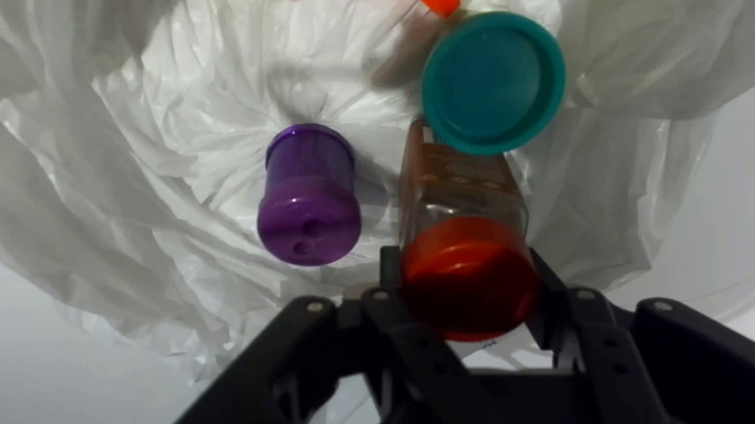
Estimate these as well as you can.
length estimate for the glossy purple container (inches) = 3
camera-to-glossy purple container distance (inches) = 7
